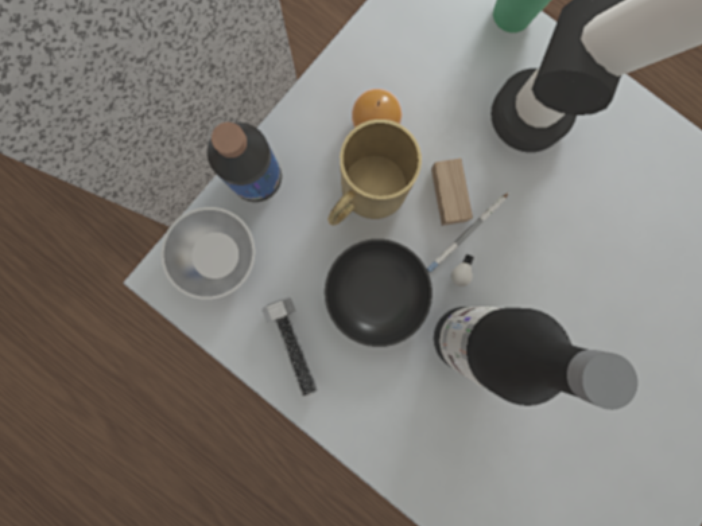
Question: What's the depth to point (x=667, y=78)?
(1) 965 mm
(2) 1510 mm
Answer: 2

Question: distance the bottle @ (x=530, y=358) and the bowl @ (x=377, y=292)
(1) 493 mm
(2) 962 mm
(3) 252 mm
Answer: 3

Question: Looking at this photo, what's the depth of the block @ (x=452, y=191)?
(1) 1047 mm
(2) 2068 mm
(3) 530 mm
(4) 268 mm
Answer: 3

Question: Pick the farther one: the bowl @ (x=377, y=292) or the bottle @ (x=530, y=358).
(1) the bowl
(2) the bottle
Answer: 1

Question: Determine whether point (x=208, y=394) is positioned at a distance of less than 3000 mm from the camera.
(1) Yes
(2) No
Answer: 1

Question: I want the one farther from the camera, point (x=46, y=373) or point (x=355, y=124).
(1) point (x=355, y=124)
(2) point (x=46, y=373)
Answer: 2

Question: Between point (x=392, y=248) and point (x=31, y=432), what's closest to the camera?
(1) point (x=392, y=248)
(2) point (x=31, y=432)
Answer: 1

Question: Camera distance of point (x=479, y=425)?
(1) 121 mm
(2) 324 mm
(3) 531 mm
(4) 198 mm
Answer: 3

